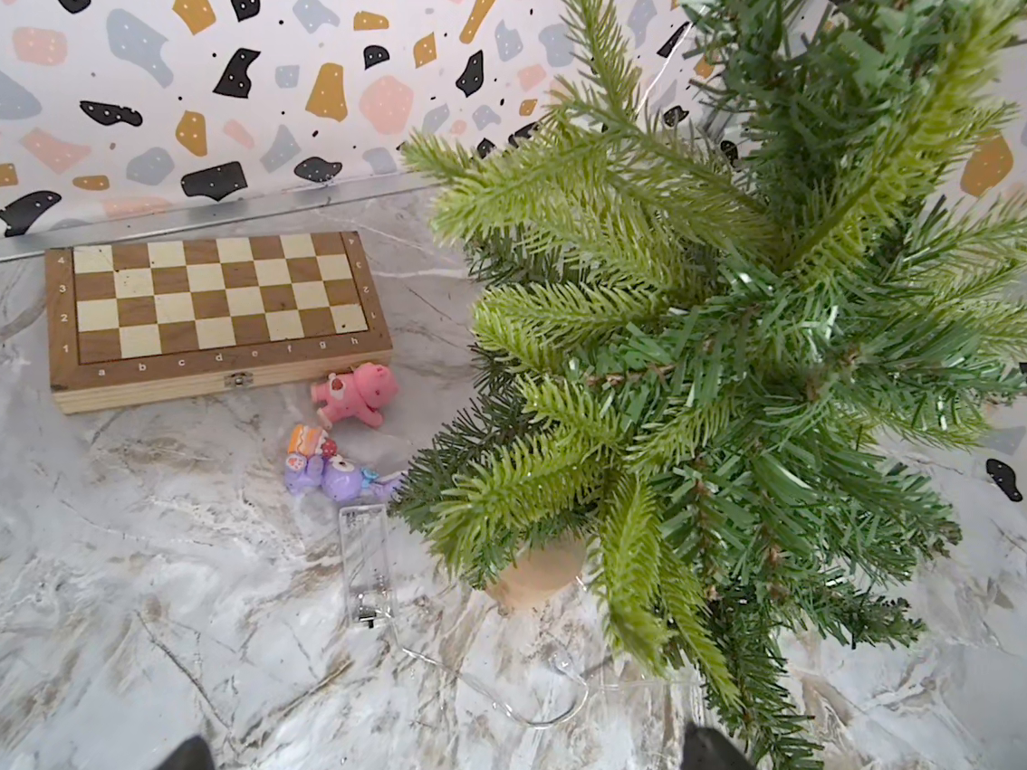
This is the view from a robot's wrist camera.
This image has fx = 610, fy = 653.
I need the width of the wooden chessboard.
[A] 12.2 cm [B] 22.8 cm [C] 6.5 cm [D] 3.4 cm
A
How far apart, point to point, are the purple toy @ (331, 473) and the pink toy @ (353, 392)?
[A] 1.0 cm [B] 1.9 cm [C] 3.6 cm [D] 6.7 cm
D
